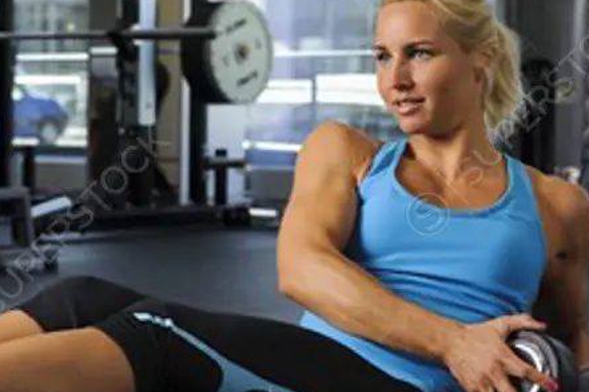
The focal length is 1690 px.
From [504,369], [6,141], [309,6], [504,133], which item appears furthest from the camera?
[309,6]

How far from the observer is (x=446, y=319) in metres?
1.91

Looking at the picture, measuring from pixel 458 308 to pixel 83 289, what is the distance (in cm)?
45

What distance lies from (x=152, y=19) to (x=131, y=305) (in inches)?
218

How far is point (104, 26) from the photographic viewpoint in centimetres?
762

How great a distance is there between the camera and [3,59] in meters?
6.51

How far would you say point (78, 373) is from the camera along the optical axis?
66.2 inches

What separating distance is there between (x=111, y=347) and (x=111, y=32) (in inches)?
208

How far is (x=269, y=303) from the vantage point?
4.76m

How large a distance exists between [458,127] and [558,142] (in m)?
4.46

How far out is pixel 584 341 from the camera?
7.22ft

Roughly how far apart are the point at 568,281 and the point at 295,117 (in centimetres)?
719

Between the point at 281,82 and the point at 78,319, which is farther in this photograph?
the point at 281,82

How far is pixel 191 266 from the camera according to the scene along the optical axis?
5.82 m

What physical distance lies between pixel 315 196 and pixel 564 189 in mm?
333

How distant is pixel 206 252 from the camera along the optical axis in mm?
6443

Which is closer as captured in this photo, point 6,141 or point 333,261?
point 333,261

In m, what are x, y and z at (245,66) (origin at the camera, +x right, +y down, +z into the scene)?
(-0.22, -0.58, 7.66)

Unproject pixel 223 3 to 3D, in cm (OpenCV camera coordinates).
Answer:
(-31, -84, 747)

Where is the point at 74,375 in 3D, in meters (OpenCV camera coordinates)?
(-0.22, 0.18, 1.68)

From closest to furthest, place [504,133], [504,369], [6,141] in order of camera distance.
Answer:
[504,369]
[504,133]
[6,141]

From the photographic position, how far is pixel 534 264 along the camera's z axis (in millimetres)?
2079

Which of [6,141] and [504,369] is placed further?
[6,141]
